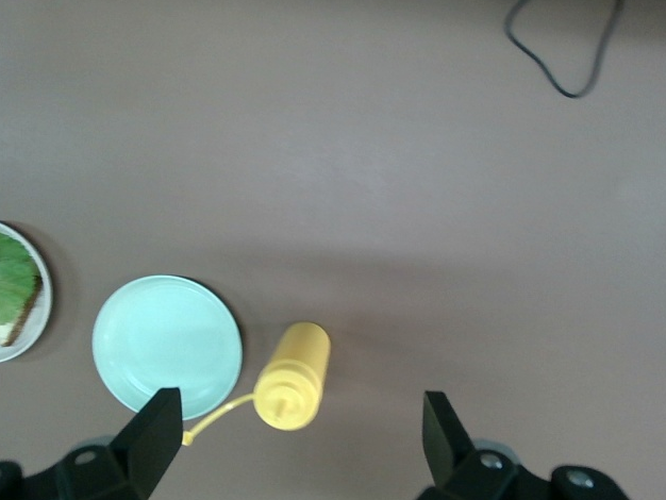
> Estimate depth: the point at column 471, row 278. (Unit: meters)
I'd say 0.535 m.
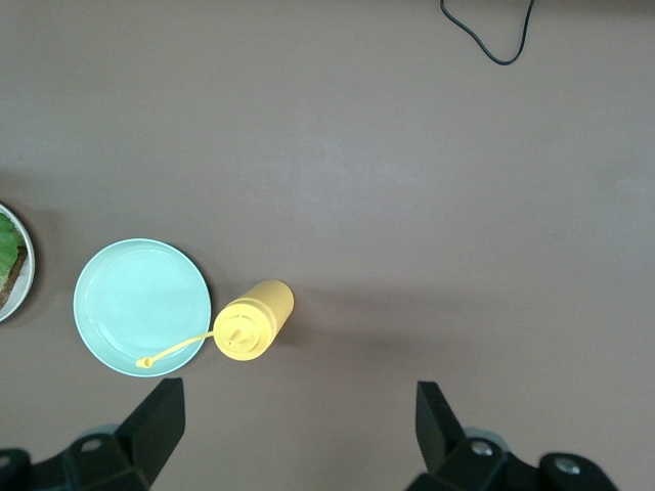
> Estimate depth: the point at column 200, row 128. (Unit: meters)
I'd say 0.562 m.
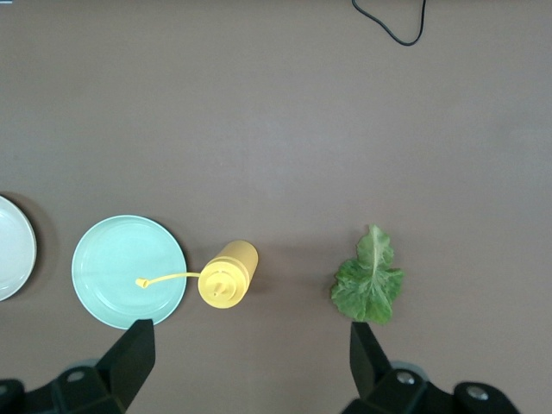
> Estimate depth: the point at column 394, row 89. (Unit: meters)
I'd say 0.562 m.
